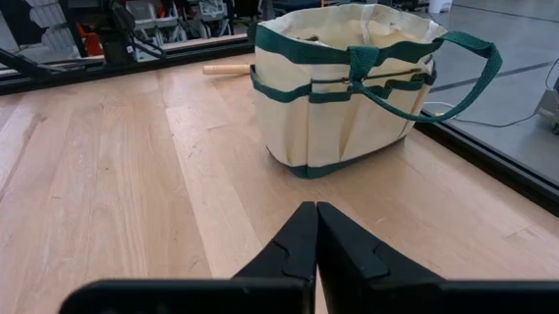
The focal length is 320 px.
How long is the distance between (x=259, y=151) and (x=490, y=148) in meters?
0.261

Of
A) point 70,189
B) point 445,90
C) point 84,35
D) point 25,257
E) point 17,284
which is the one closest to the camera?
point 17,284

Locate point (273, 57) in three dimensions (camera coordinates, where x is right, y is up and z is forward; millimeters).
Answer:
(-5, 87, 278)

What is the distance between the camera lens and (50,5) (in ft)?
7.401

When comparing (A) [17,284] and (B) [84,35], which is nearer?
(A) [17,284]

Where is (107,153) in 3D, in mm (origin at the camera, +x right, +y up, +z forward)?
(-221, 4, 406)

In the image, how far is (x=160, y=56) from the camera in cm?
67.8

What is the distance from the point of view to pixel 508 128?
2026 millimetres

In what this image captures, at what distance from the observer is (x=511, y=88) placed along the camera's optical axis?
2.514m

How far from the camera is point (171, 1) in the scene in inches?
82.14

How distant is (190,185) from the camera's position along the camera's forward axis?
0.344m

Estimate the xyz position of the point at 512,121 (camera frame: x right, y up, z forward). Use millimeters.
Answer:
(1556, 240, 2093)

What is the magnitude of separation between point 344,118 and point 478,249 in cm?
15.8

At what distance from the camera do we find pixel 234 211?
30.9 cm

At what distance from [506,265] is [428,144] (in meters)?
0.177

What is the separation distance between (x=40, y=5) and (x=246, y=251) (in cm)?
284.0

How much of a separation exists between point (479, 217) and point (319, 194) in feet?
0.486

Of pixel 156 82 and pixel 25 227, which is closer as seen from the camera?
pixel 25 227

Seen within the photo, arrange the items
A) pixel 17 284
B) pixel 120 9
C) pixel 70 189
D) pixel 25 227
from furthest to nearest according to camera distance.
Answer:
pixel 120 9
pixel 70 189
pixel 25 227
pixel 17 284

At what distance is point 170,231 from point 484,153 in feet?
1.096

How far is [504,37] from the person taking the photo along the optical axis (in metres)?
3.604

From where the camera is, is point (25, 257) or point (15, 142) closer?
point (25, 257)

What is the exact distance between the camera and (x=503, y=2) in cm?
511.5
